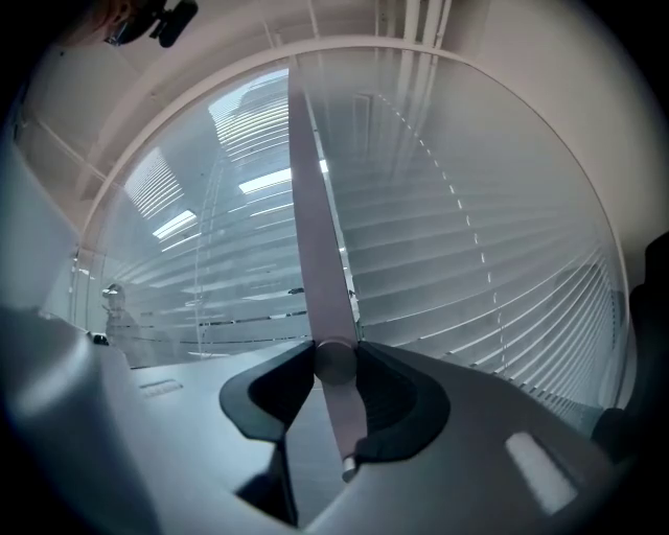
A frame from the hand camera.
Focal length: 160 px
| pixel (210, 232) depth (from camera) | 19.8 centimetres |
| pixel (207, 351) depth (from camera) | 15.4 centimetres |
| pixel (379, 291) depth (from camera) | 15.1 centimetres |
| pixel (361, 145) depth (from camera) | 20.7 centimetres |
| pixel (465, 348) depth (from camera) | 12.5 centimetres |
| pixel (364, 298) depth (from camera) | 14.9 centimetres |
